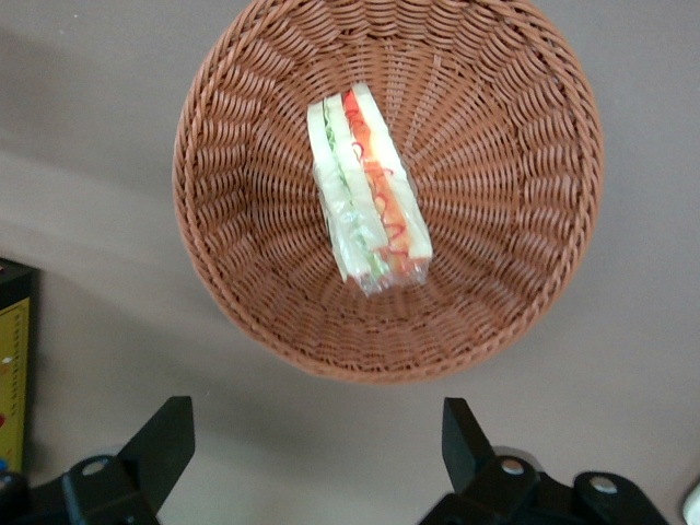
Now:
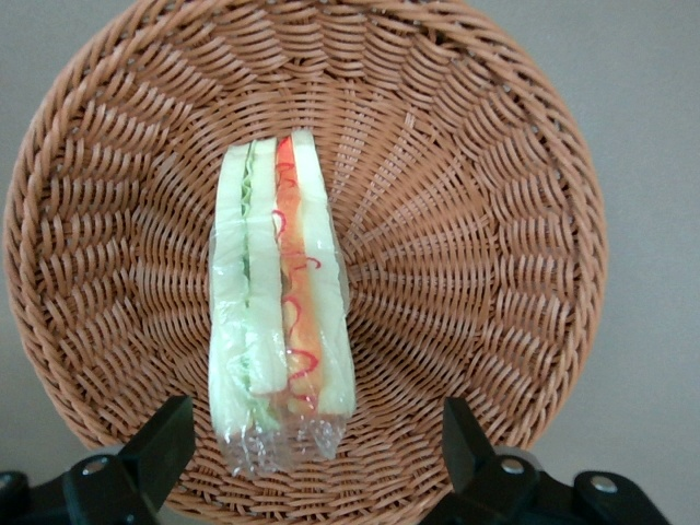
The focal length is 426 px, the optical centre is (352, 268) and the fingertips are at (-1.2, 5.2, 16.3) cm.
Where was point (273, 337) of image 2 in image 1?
[374, 216]
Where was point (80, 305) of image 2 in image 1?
[223, 239]
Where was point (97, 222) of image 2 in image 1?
[224, 179]
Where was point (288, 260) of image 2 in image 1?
[370, 173]
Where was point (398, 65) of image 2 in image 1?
[423, 19]
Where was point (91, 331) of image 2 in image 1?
[233, 257]
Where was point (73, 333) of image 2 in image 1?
[223, 258]
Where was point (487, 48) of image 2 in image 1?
out of view
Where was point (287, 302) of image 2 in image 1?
[376, 198]
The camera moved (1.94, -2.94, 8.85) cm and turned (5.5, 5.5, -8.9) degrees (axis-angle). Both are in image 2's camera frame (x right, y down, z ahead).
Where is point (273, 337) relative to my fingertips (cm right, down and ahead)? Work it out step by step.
Match in image 1: (374, 216)
Lens distortion: small
Corrected for the turn = (374, 216) rotated by (-5.5, -5.5, 8.9) degrees = (338, 258)
Shift in y = 258 − 337 = -79 px
Pixels from centre = 258 − 268 = -10 px
Depth = (focal length × move down − pixels from centre × move ahead) / shift = (426 × (-2.94) − (-10) × 8.85) / (-79) = (-1252.44 − (-88.5)) / (-79) = -1163.94 / (-79) = 14.7 cm
Right of the camera = (x − centre x) × depth / focal length = (273 − 352) × 14.7 / 426 = -2.7 cm
Down from the camera = (y − centre y) × depth / focal length = (337 − 268) × 14.7 / 426 = 2.4 cm
From the fingertips = (right, down, depth) − fingertips = (-2.7, 2.4, 14.7) − (-1.2, 5.2, 16.3) = (-1.5, -2.8, -1.6) cm
Between the fingers? no
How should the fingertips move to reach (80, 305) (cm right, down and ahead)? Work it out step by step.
Match in image 1: (223, 239)
Lens distortion: small
Corrected for the turn = (223, 239) rotated by (-5.5, -5.5, 8.9) degrees = (181, 256)
Shift in x = 181 − 80 = 101 px
Pixels from centre = 181 − 352 = -171 px
Depth = (focal length × move right − pixels from centre × move ahead) / shift = (426 × 1.94 − (-171) × 8.85) / 101 = (826.44 − (-1513.35)) / 101 = 2339.79 / 101 = 23.2 cm
Right of the camera ≈ -15.0 cm
Down from the camera ≈ 2.1 cm
From the fingertips = (right, down, depth) − fingertips = (-15.0, 2.1, 23.2) − (-1.2, 5.2, 16.3) = (-13.8, -3.1, 6.9) cm
Between the fingers? no
